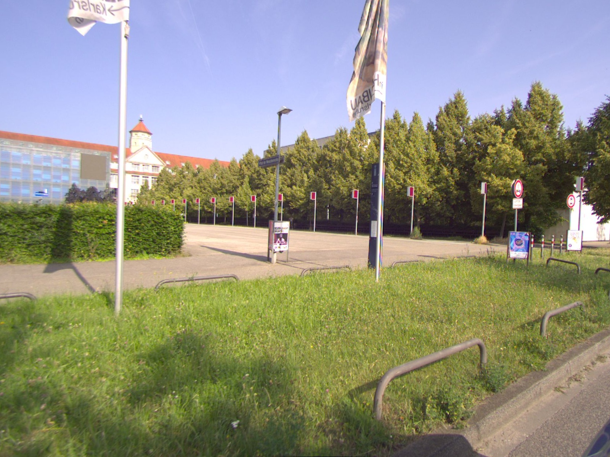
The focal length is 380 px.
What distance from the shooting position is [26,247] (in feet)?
32.6

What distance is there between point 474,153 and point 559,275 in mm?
25000

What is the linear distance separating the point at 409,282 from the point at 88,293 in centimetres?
577

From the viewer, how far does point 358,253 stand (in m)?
15.0

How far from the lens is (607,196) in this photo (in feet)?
67.9

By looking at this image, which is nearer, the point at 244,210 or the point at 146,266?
the point at 146,266

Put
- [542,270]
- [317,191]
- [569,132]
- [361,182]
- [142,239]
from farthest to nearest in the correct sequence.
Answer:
[317,191]
[361,182]
[569,132]
[142,239]
[542,270]

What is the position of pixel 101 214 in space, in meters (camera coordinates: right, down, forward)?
(-5.63, -0.36, 10.82)

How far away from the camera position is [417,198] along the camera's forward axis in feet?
99.4

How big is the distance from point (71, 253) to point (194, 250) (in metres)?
4.44

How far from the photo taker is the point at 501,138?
29.7 metres

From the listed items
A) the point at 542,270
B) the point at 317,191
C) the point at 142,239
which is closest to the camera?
the point at 542,270

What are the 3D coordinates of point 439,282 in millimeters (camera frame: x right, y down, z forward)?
(2887, 1113, 7963)

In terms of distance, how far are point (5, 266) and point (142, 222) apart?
327 centimetres

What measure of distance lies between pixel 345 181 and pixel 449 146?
1022 cm

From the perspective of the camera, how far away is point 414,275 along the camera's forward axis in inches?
340

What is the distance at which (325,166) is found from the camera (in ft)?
161

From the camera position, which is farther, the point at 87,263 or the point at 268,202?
the point at 268,202

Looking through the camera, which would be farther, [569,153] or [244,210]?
[244,210]

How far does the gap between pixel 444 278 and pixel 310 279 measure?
3.13 meters

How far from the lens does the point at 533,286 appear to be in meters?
7.53

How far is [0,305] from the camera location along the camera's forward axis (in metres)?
5.44

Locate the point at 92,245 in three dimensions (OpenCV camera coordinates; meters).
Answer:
(-5.81, 0.46, 10.69)
